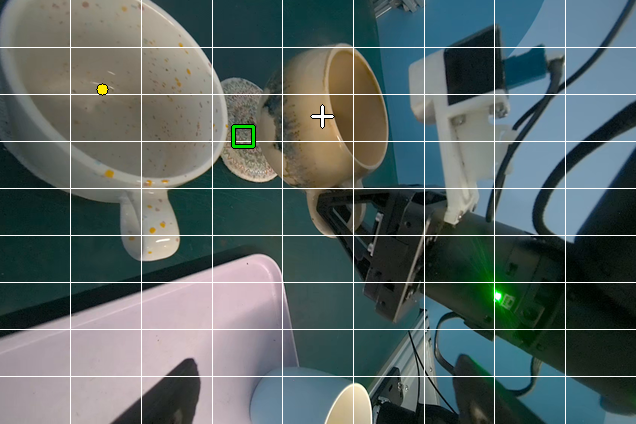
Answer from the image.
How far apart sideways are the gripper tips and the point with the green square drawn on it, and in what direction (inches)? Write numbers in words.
Three inches left.
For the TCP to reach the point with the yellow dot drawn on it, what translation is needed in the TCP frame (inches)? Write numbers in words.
Six inches left, then three inches up, then six inches forward.
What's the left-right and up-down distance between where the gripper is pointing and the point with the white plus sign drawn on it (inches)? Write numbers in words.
Zero inches left, then three inches up.
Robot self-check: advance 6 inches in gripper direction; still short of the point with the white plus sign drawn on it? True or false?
False.
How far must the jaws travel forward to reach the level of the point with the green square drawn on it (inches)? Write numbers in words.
Nine inches.
